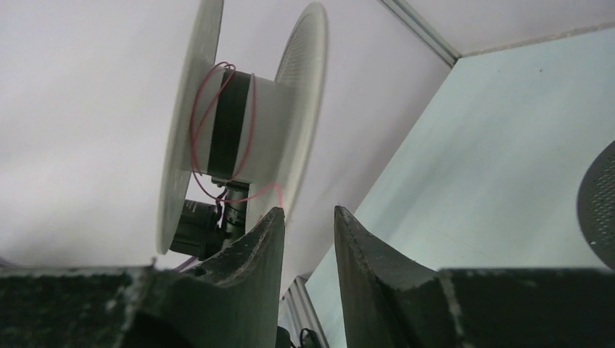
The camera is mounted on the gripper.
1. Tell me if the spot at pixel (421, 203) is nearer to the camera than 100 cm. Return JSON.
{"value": true}
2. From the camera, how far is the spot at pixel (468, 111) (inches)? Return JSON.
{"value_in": 25.3}
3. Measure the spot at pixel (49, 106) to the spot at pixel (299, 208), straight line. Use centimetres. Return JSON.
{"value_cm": 60.1}
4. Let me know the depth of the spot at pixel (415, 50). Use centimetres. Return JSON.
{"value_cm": 81.9}
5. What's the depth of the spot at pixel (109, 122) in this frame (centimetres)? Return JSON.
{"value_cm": 68.4}
